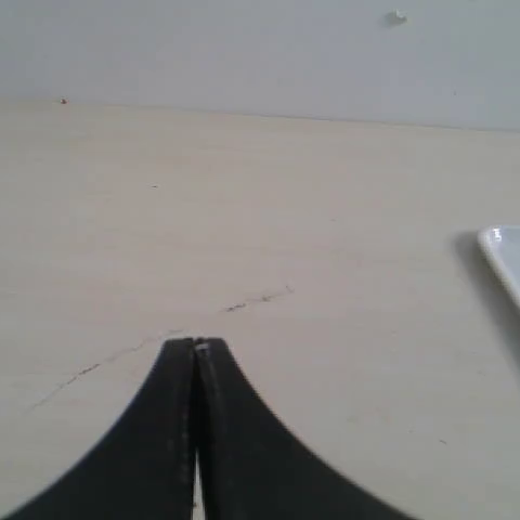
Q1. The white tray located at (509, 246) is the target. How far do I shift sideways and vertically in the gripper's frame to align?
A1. 258 millimeters to the right, 89 millimeters down

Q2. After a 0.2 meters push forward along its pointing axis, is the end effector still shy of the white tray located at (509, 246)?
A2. Yes

